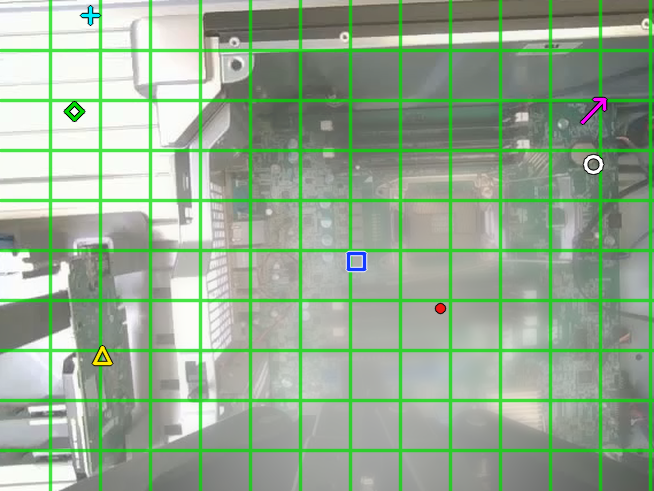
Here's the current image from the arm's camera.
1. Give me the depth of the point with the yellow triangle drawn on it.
About 0.320 m
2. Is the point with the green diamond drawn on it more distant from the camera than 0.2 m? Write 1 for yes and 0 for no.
1
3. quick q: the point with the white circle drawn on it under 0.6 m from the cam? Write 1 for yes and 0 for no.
1
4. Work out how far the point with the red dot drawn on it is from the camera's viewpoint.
About 0.360 m
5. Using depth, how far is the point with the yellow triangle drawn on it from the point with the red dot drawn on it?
About 0.257 m
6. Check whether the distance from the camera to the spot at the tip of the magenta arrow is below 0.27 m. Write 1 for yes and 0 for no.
0
